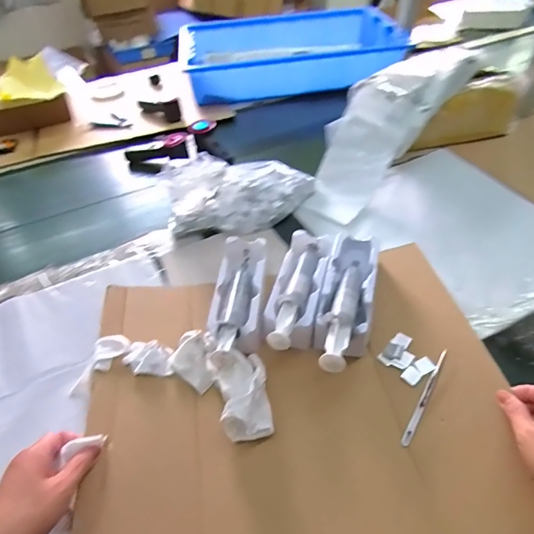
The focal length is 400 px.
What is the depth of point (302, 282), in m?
0.562
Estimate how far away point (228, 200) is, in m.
0.695
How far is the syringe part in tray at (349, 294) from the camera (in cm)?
56.2
